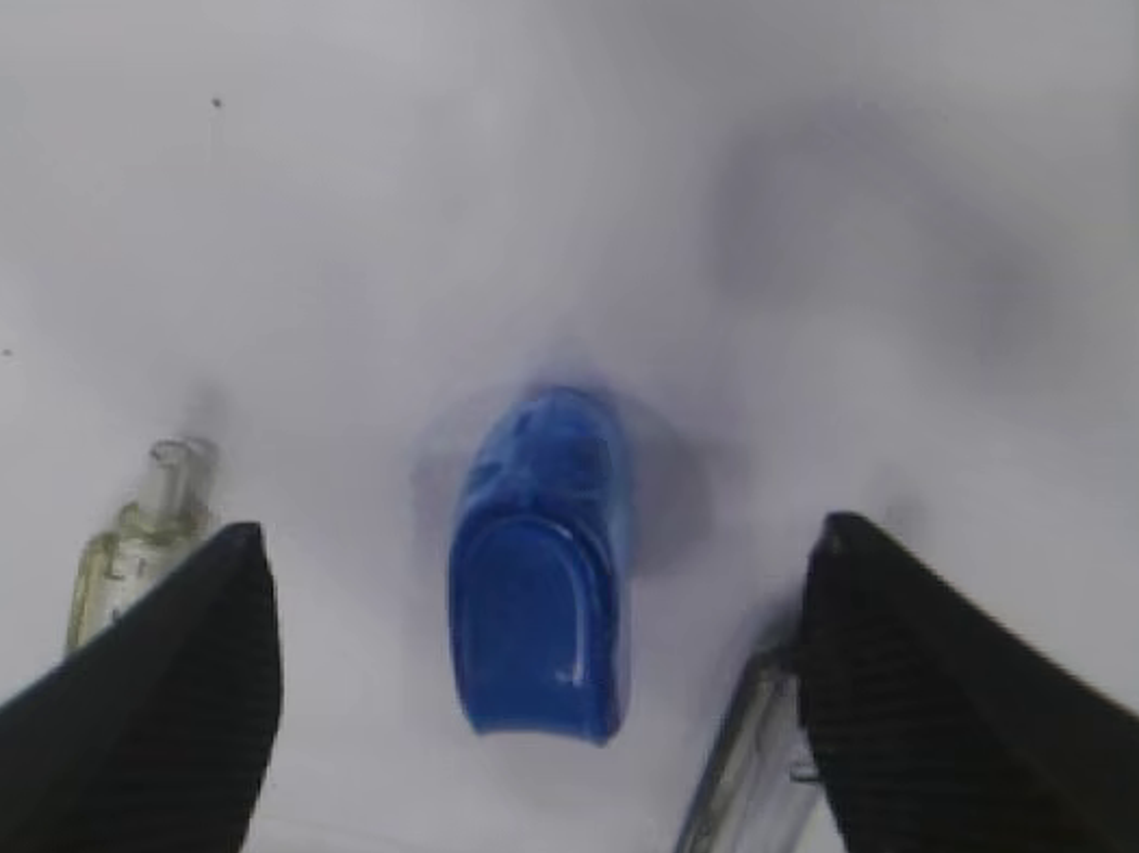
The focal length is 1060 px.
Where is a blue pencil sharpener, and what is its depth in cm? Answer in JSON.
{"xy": [543, 591], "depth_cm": 11.4}
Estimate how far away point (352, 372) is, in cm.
14.7
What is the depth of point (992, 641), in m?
0.090
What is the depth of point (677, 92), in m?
0.131
